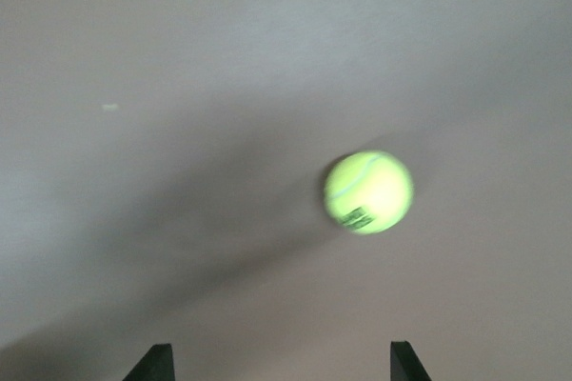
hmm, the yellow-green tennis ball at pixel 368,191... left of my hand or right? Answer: Right.
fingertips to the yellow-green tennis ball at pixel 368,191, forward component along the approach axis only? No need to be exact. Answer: 0.13 m.
